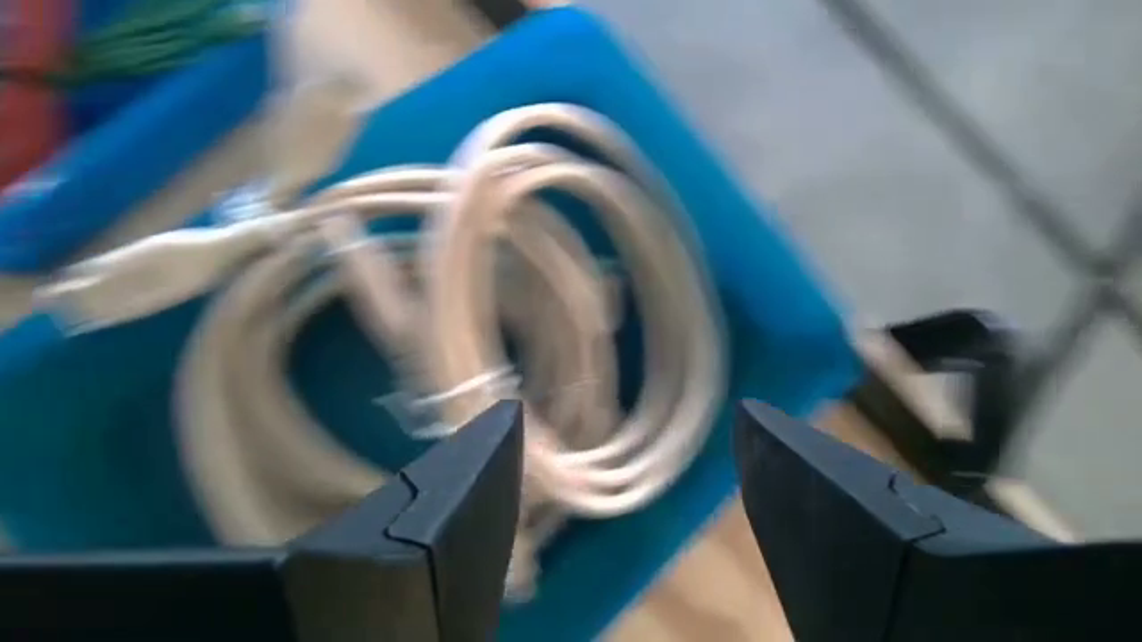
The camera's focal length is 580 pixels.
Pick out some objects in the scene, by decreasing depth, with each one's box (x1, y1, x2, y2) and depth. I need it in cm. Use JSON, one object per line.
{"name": "black clamp", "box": [849, 310, 1021, 496], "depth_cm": 27.9}
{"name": "red object", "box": [0, 0, 73, 191], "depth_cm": 20.4}
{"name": "blue tray", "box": [0, 9, 860, 640], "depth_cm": 20.2}
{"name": "blue tray", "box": [0, 36, 269, 273], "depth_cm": 19.9}
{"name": "white coiled cable", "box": [43, 103, 726, 588], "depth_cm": 16.6}

